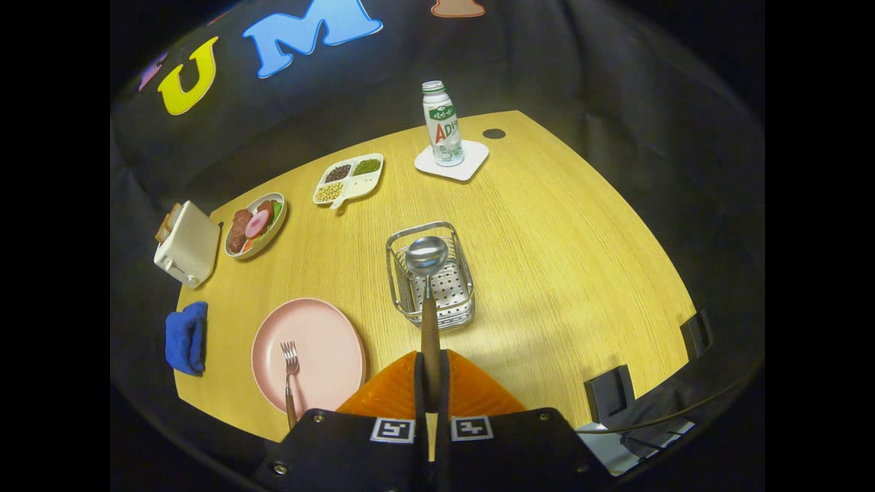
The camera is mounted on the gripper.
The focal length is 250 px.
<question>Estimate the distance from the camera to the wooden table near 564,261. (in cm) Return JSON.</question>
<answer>{"answer_cm": 30.3}</answer>
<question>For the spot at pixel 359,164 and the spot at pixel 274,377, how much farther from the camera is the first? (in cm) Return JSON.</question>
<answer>{"answer_cm": 28.7}</answer>
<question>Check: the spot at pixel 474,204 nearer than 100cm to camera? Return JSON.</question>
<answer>{"answer": true}</answer>
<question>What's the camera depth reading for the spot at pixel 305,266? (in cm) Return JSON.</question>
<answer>{"answer_cm": 38.3}</answer>
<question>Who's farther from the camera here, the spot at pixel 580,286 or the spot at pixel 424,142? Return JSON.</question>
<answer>{"answer": "spot at pixel 424,142"}</answer>
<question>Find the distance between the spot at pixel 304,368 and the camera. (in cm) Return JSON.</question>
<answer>{"answer_cm": 26.1}</answer>
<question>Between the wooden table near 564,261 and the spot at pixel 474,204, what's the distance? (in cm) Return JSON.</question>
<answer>{"answer_cm": 17.9}</answer>
